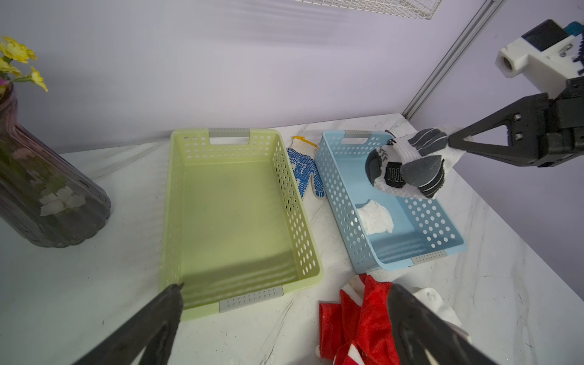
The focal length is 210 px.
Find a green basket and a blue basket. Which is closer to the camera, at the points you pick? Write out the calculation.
Green basket: pixel (240, 251), depth ≈ 35.9 cm
Blue basket: pixel (426, 237), depth ≈ 45.0 cm
Compare the depths: 35.9 < 45.0
Closer to the camera: green basket
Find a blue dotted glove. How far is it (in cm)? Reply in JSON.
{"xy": [303, 148], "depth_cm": 53.3}
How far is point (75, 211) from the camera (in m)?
0.282
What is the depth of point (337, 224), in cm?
43.4
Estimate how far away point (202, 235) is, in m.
0.360
